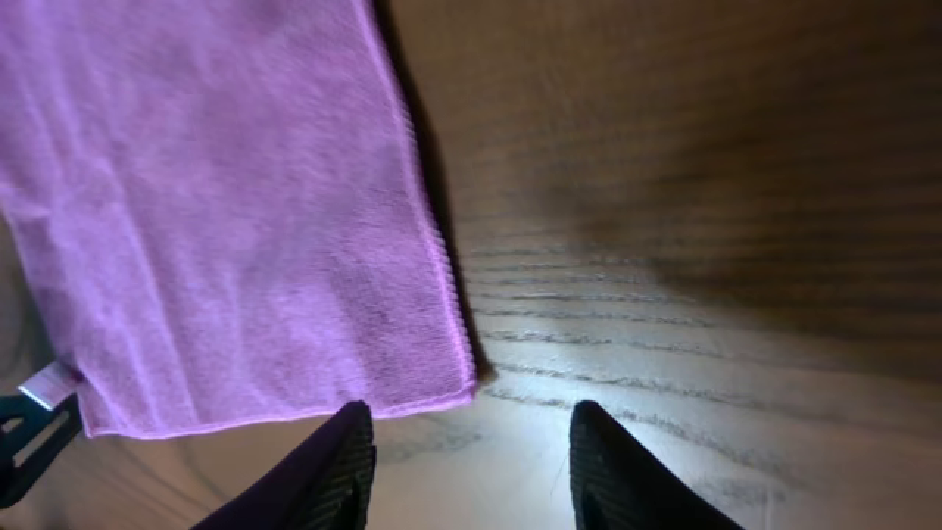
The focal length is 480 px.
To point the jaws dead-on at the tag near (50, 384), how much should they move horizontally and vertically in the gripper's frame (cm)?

24.9 centimetres left, 11.2 centimetres down

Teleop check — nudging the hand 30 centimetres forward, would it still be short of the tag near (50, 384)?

no

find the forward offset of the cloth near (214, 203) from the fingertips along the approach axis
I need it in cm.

12.4 centimetres

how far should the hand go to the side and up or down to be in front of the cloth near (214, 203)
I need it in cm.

11.0 centimetres left, 0.9 centimetres up

